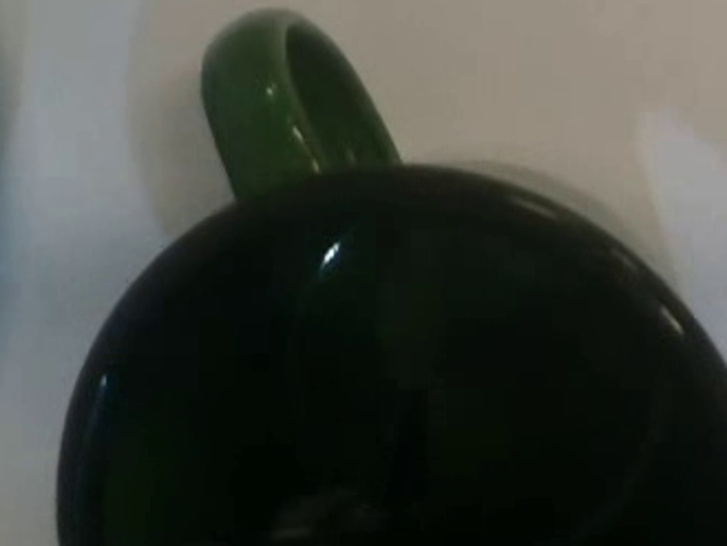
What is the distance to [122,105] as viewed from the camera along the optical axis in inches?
9.74

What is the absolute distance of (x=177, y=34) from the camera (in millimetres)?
243

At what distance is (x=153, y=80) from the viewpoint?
24.5cm

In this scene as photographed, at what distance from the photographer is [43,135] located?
0.825 feet

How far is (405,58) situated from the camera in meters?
0.236

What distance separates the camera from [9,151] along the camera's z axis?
0.254 metres

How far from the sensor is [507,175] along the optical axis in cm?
23.7

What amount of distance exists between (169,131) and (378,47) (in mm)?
42

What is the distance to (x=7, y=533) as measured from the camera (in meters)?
0.268

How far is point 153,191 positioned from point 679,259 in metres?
0.097

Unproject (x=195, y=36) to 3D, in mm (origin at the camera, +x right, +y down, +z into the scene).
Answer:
(-30, -43, 242)

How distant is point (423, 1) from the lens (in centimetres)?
23.4

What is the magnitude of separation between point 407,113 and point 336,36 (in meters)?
0.019

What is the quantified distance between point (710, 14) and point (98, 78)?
111 millimetres

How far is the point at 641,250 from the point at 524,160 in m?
0.026

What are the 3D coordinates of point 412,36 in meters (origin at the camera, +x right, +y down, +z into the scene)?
(0.009, -0.042, 0.235)

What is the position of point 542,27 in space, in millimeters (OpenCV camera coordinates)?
(31, -43, 231)
